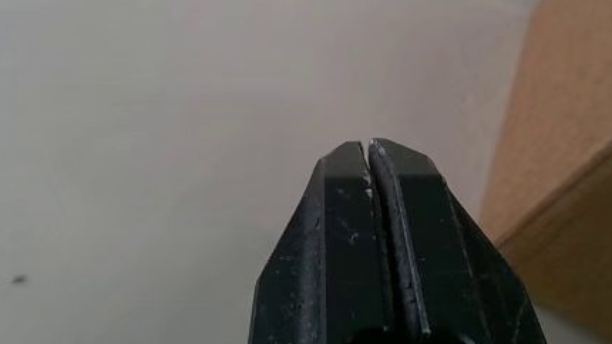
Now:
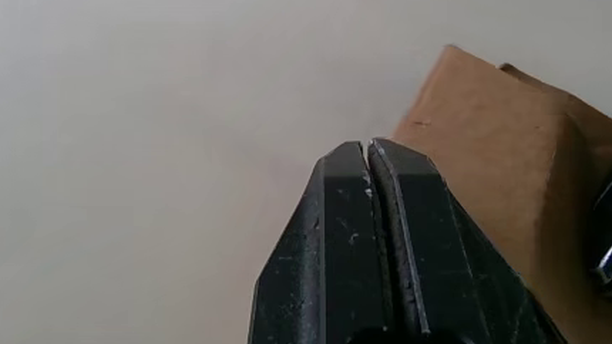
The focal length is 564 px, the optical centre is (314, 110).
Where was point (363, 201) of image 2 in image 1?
on the gripper
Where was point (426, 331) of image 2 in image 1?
on the gripper
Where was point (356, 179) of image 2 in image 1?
on the gripper
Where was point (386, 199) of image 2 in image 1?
on the gripper
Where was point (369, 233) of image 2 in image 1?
on the gripper
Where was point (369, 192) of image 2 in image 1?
on the gripper
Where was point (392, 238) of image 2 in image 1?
on the gripper
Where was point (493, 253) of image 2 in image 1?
on the gripper
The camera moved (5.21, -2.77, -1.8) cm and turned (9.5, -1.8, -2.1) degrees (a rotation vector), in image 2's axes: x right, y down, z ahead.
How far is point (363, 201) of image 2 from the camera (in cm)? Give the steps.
Same point in image 1: it moves with the camera, so can't triangulate
Estimated depth ≈ 7.1 cm
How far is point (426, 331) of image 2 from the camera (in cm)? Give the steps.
Same point in image 1: it moves with the camera, so can't triangulate
Estimated depth ≈ 5.6 cm
